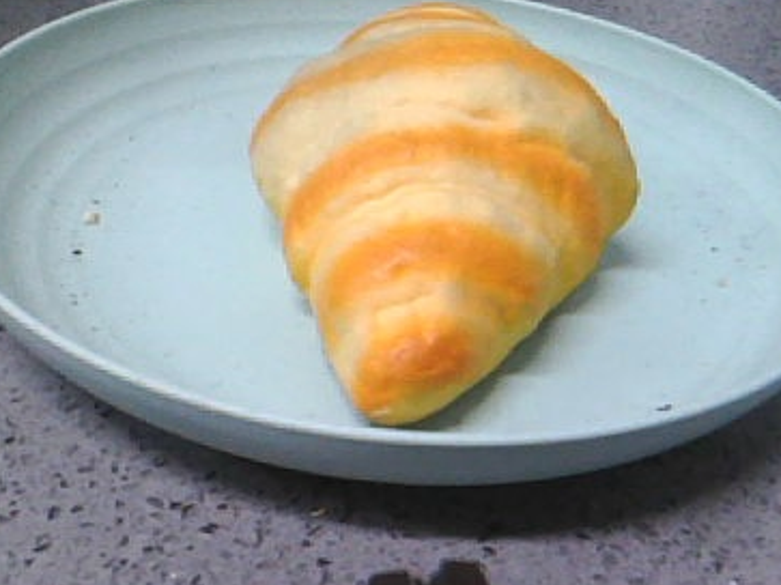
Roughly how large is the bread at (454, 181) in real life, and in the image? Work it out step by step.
Real size: about 7.7 cm
Endpoints: (300, 289), (593, 85)
Size in the image = sqrt((593 - 300)^2 + (289 - 85)^2) = 357 px
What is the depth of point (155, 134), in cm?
28.2
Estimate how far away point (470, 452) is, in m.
0.165
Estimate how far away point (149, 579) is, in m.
0.172
